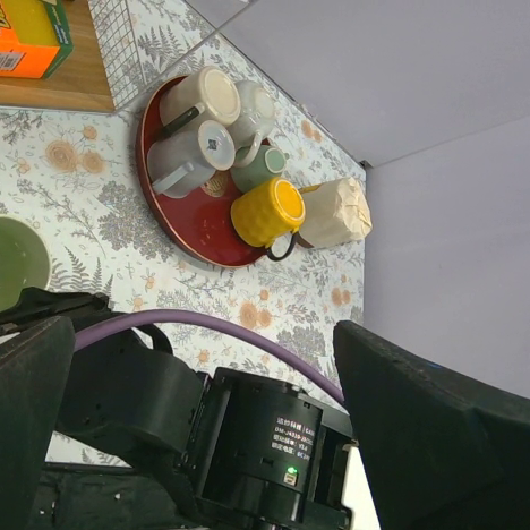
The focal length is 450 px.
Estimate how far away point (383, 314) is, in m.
0.99
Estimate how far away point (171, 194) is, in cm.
62.2
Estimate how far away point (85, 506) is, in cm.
48.2
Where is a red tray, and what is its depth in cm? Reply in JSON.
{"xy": [196, 220], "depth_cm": 65.8}
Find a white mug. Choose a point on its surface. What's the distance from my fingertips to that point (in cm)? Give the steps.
Where the fingertips would meet: at (202, 329), depth ~ 14.9 cm
White mug: at (186, 159), depth ~ 56.8 cm
Ahead = object depth - fingertip depth = 56.8 - 14.9 = 41.9 cm
Right of the fingertips ~ -2.4 cm
Down from the fingertips ~ -16.7 cm
Distance = sqrt(ahead**2 + right**2 + down**2) = sqrt(41.9**2 + (-2.4)**2 + (-16.7)**2) = 45.2 cm
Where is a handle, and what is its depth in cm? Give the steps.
Location: (163, 184)
Edges: (153, 190), (193, 166)
Size in pixels = sqrt((193 - 153)**2 + (190 - 166)**2) = 47 px
Real size ~ 6.0 cm
Distance = focal length * real size / size in pixels = 450 * 6.0 / 47 = 57.4 cm
